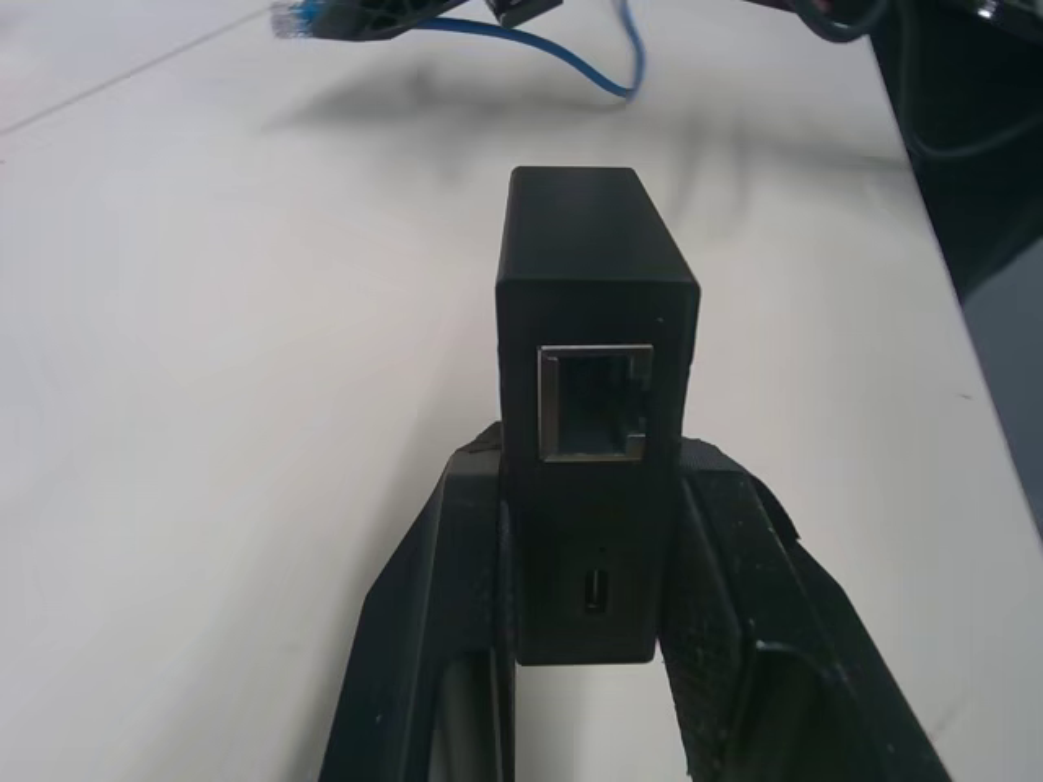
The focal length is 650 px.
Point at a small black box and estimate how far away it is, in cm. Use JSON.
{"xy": [595, 284], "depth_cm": 6.6}
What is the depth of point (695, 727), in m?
0.071
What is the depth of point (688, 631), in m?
0.072
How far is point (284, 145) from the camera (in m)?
0.272
